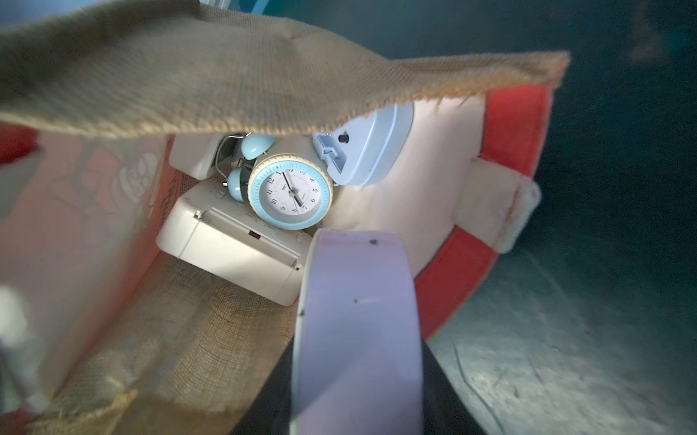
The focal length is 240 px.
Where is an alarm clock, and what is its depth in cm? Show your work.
Position in the image: (289, 183)
Endpoints: (228, 181), (333, 183)
Size in the image = √((333 − 228)² + (183 − 181)²) = 105 px
Actual size ≈ 9.0 cm
Distance from the camera = focal length × actual size ÷ size in the image = 240 × 9.0 ÷ 105 = 20.6 cm
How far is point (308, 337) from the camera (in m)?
0.076
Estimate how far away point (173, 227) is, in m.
0.188
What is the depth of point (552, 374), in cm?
14.1
